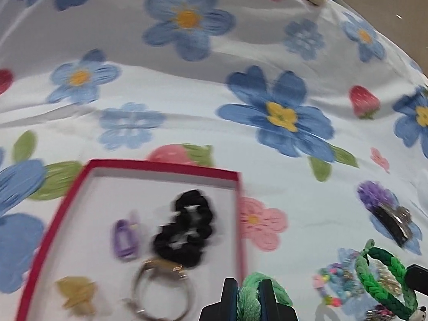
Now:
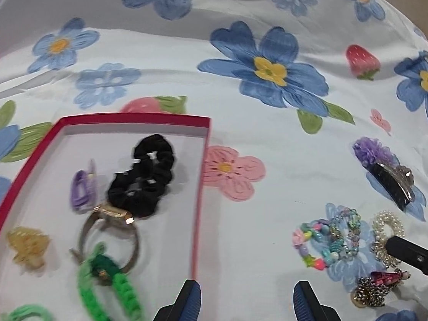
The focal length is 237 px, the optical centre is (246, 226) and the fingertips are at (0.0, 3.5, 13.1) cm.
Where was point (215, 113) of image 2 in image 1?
[239, 164]
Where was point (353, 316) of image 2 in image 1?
out of view
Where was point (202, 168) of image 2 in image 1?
[237, 222]
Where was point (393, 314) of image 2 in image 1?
out of view
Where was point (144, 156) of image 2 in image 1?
[182, 209]
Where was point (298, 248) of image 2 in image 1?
[319, 290]
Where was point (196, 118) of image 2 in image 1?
[226, 172]
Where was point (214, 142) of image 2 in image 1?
[241, 194]
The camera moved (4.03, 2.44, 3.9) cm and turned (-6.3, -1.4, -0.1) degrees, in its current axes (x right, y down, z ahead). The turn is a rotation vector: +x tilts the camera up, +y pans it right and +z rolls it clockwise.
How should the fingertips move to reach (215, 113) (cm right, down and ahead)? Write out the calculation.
Same point in image 1: (239, 164)
Lens distortion: too large to triangulate
Estimated depth ≈ 29.6 cm
Right of the camera ≈ -4.3 cm
Down from the camera ≈ -15.5 cm
From the fingertips = (right, down, depth) - fingertips = (-4.3, -15.5, 29.6) - (0.0, 3.5, 13.1) = (-4.3, -19.0, 16.5) cm
Between the fingers? no
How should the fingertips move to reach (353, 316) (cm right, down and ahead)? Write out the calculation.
Same point in image 1: out of view, so can't triangulate
Estimated depth ≈ 20.4 cm
Right of the camera ≈ 10.5 cm
Down from the camera ≈ 8.8 cm
From the fingertips = (right, down, depth) - fingertips = (10.5, 8.8, 20.4) - (0.0, 3.5, 13.1) = (10.5, 5.3, 7.3) cm
Between the fingers? no
